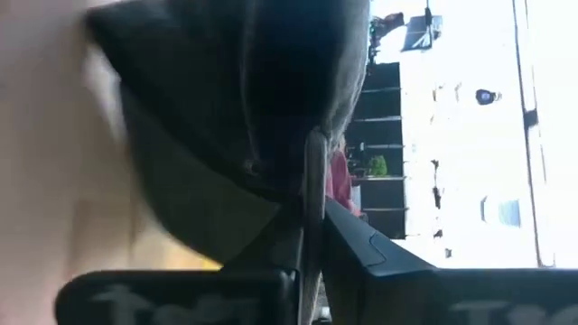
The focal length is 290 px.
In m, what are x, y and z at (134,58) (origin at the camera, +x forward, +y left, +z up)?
(0.157, 0.083, 0.057)

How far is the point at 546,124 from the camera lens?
2812 mm

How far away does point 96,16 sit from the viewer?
167 millimetres

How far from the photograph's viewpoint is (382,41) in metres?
3.390

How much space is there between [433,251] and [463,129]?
4.331ft

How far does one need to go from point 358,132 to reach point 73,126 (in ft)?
10.862

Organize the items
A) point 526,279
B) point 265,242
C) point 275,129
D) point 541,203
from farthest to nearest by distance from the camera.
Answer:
point 541,203
point 275,129
point 265,242
point 526,279

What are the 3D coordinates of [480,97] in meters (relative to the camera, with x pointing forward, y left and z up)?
(3.095, -2.034, 0.694)

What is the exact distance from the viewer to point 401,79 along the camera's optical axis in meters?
3.293

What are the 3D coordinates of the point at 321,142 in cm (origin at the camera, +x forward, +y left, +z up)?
(9.1, -1.0, 0.7)

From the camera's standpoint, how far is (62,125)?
156mm

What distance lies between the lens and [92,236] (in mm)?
172

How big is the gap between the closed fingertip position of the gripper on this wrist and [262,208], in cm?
5.0

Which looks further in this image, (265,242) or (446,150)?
(446,150)

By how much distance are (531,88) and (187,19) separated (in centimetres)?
381.4

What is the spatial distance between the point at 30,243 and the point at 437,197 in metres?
3.390

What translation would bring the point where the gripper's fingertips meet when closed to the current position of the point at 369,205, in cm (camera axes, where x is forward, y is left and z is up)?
(310.8, -88.0, -44.0)

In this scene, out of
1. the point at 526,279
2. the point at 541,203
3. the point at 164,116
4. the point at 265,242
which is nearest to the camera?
the point at 526,279

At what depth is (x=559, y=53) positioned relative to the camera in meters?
2.830

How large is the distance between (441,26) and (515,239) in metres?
2.373

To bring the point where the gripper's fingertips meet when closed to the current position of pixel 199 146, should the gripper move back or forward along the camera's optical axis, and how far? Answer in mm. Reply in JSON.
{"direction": "forward", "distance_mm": 50}

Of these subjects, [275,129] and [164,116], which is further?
[164,116]

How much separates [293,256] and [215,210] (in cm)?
11.4

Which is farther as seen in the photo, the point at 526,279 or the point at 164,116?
the point at 164,116

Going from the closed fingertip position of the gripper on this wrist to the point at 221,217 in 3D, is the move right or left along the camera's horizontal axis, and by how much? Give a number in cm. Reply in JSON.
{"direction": "left", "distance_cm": 4.8}

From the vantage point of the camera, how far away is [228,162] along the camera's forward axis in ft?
0.511

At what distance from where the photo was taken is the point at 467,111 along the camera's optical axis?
10.198ft
